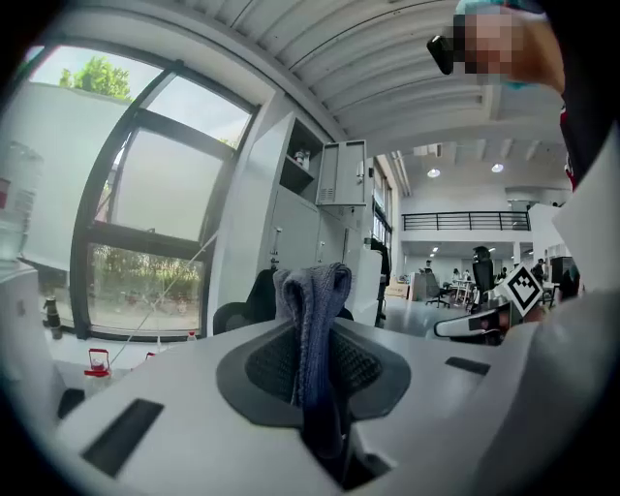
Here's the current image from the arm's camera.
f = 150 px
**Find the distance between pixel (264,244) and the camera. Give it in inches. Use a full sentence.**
The camera is separated from pixel (264,244) by 21.3 in.

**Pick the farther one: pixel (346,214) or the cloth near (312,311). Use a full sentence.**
Out of pixel (346,214) and the cloth near (312,311), the one further from the camera is pixel (346,214).

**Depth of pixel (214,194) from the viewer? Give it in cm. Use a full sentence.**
In this image, the depth of pixel (214,194) is roughly 105.1 cm.

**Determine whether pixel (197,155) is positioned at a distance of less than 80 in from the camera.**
yes

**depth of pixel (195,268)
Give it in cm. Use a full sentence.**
The estimated depth of pixel (195,268) from the camera is 95.2 cm.

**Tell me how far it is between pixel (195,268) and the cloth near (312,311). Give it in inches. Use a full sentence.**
Measured point to point, pixel (195,268) and the cloth near (312,311) are 48.4 in apart.

